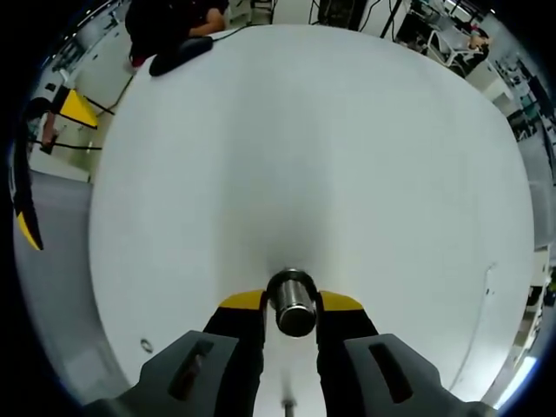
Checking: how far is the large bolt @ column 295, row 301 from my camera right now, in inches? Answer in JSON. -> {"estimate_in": 3.2}
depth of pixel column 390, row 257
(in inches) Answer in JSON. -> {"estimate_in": 5.6}
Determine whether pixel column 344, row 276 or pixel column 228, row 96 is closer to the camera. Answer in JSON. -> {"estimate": "pixel column 344, row 276"}
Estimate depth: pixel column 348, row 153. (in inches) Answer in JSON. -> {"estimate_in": 6.1}
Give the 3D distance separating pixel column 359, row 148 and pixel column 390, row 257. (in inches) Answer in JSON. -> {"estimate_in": 4.1}
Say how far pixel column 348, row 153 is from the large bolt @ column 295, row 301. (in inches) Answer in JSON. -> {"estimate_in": 5.2}
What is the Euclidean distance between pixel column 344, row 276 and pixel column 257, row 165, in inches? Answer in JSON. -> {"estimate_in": 4.6}
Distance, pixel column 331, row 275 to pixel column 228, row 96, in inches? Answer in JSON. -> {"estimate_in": 8.0}
